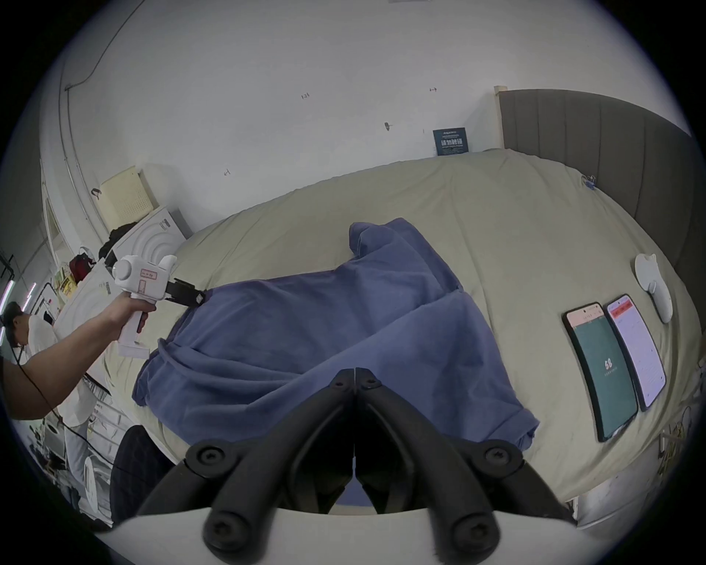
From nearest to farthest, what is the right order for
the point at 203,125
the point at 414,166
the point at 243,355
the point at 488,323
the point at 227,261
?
the point at 488,323 → the point at 243,355 → the point at 227,261 → the point at 414,166 → the point at 203,125

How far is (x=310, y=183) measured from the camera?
1057 millimetres

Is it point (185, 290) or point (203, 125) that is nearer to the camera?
point (185, 290)

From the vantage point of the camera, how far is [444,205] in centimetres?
40.4

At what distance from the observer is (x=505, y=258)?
252mm

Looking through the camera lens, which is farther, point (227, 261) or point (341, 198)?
point (341, 198)

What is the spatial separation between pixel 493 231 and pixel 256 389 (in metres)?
0.41

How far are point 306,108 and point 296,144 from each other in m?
0.20

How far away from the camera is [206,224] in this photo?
1.29m

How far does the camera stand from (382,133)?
2.791 ft

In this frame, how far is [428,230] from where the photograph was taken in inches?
13.87

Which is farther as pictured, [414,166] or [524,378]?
[414,166]

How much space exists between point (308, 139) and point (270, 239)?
0.71 metres

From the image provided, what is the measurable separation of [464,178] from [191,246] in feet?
4.29

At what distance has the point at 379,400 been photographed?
0.246 feet

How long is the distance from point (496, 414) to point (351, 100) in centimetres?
116.7

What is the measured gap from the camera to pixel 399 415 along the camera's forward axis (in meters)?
0.07

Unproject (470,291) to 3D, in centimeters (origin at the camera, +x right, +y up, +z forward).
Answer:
(14.6, -1.1, 23.5)

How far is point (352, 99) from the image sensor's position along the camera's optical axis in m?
0.74

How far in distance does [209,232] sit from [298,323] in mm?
1096

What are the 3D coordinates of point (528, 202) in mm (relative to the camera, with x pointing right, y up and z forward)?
(376, 171, 321)

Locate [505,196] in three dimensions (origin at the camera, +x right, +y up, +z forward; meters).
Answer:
(0.342, 0.193, 0.362)

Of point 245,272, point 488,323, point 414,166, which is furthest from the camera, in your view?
point 414,166
